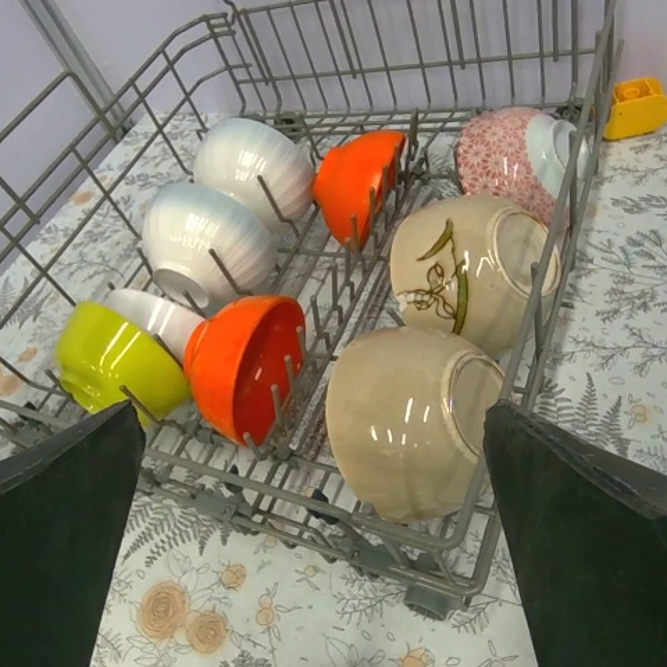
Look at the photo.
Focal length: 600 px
Prompt: Which way must the white bowl at <245, 152> move to reach the yellow-green bowl at <110, 355>, left or right?
Response: left

Prompt: As pictured, is the orange bowl at <241, 346> to the right or the left of the gripper fingers?
Response: left

Prompt: vertically in the picture, does the white bowl at <245, 152> go down or up to reach the orange bowl at <241, 346>?
Response: down

Prompt: Tell me whether the white bowl at <245, 152> needs to go down or up in the image to reach the yellow-green bowl at <110, 355>.
Response: down

